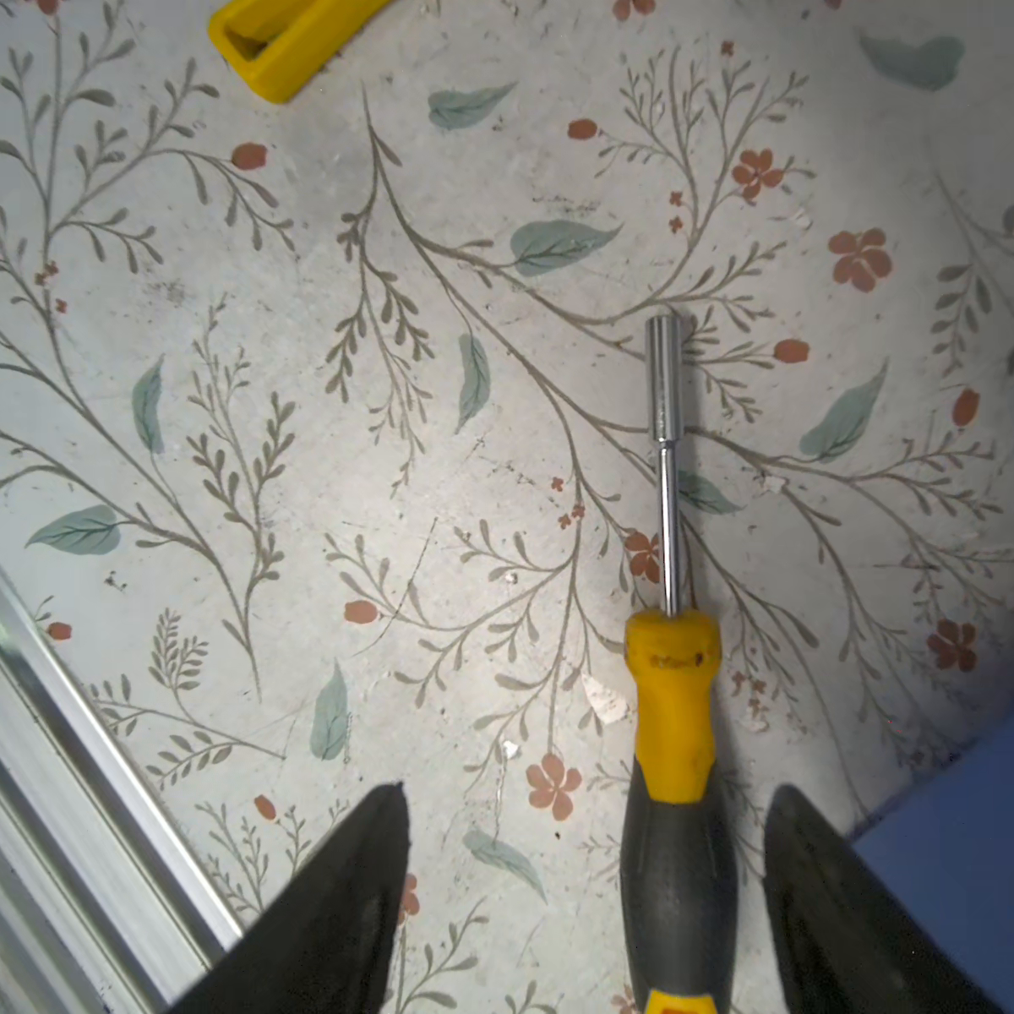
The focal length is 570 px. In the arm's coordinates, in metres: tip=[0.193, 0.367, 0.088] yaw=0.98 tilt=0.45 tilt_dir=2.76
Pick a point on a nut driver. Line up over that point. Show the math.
Nut driver: pixel (674, 747)
Spot straight below the gripper: (605, 665)
Offset right in the image ≈ 0.019 m
Offset up in the image ≈ -0.012 m
Image right, in the arm's axes = (cos(yaw), sin(yaw)) = (cos(0.98), sin(0.98)) = (0.557, 0.830)
Image up, in the arm's axes = (-sin(yaw), cos(yaw)) = (-0.830, 0.557)
Move = offset right × image right + offset up × image up = 0.019 × (0.557, 0.830) + (-0.012) × (-0.830, 0.557) = (0.021, 0.009) m
Goal = tip + move = (0.193, 0.367) + (0.021, 0.009) = (0.214, 0.376) m
Length of the move = √(0.021² + 0.009²) = 0.023 m
Lined up already (within 0.02 m)? 0.023 ≥ 0.02, so no
